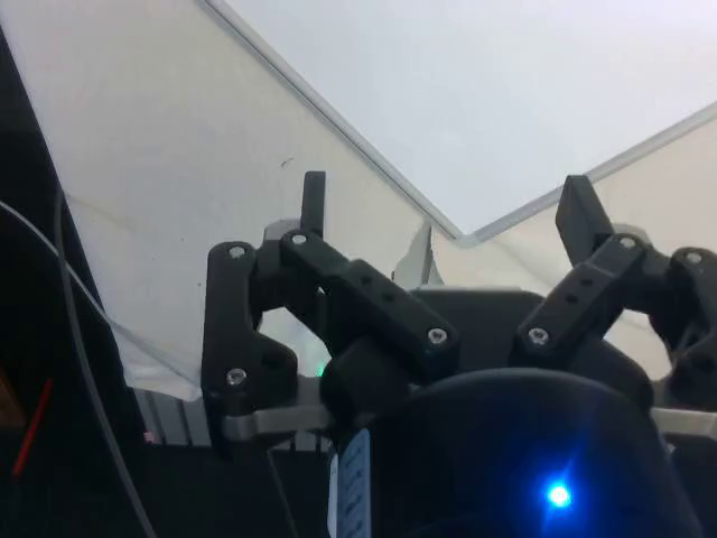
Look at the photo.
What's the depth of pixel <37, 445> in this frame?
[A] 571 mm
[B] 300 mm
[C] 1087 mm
C
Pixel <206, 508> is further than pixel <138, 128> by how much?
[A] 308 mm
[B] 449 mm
B
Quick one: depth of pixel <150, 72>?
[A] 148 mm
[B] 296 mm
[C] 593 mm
C
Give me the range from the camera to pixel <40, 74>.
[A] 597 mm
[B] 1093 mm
A
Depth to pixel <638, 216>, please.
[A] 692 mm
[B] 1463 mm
A
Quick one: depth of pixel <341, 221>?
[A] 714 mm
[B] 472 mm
A
